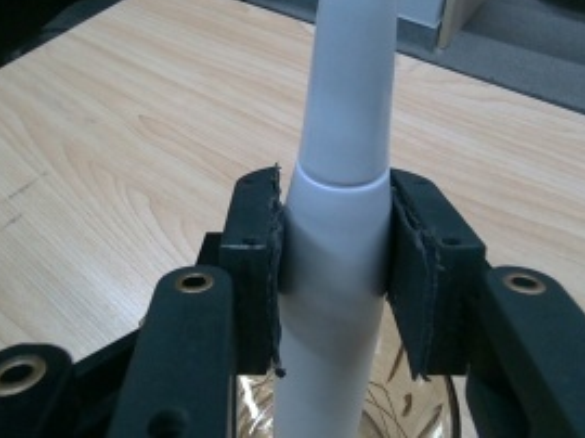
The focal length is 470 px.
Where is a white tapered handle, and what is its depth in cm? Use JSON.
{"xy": [349, 81], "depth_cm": 7.7}
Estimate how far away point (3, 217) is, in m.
0.30
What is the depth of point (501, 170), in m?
0.31
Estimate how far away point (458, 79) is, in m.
0.38
